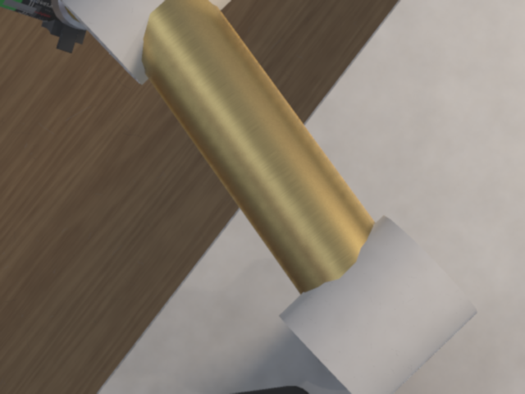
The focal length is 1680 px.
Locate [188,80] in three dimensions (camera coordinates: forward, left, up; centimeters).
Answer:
(126.5, 5.6, 8.8)

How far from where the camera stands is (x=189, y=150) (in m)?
2.51

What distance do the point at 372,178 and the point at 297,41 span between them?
0.72 meters

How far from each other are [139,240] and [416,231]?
2.502 ft

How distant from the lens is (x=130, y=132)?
2511 millimetres

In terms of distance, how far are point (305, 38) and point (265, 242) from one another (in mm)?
1290

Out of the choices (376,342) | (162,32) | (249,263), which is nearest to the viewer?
(376,342)

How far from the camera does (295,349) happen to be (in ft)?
5.98

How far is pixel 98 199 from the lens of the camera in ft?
8.22

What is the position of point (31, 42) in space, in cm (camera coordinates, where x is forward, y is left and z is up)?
(251.6, 34.6, 23.2)

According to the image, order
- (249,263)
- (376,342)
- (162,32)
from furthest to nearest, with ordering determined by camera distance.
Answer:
(249,263) > (162,32) > (376,342)

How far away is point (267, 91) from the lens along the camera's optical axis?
4.152ft

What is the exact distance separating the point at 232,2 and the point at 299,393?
873 mm

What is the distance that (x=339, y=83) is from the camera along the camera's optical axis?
6.019ft

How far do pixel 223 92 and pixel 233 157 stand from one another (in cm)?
5.0

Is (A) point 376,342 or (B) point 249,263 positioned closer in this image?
(A) point 376,342

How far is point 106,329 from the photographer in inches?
98.38

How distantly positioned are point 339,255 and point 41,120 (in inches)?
53.77

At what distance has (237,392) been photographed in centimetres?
181.8

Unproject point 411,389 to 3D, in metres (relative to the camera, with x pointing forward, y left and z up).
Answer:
(1.821, -0.162, -0.209)

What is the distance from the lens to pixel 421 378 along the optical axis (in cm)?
182.2
